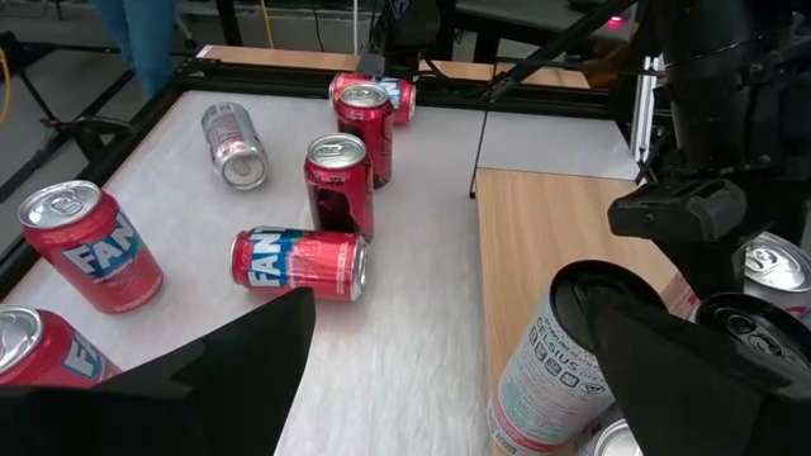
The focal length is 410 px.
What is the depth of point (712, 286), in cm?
21.7
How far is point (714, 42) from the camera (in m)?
0.194
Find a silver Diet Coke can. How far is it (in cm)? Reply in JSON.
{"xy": [553, 394], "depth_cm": 20.7}
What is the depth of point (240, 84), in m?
0.675
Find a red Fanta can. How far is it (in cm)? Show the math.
Position in the image: (285, 259)
Opposite edges: (230, 256), (365, 268)
Size in pixels = sqrt((365 - 230)^2 + (268 - 256)^2) = 136 px
Real size: about 12.4 cm
Distance = focal length * real size / size in pixels = 410 * 12.4 / 136 = 37.4 cm
